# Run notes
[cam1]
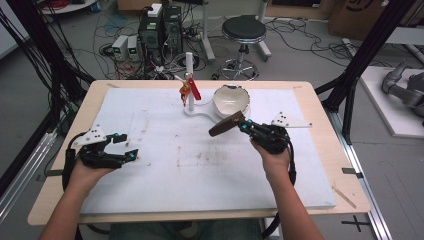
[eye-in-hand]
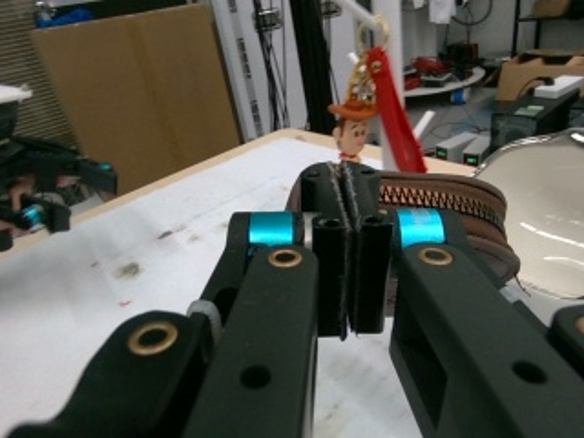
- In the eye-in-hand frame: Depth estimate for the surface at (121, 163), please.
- about 180.9 centimetres
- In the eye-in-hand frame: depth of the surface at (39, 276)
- about 43.1 centimetres
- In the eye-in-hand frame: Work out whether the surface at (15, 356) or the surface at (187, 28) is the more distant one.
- the surface at (187, 28)
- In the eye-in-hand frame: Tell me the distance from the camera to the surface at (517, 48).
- about 294.1 centimetres
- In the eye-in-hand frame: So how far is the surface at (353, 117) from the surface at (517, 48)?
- about 334.9 centimetres
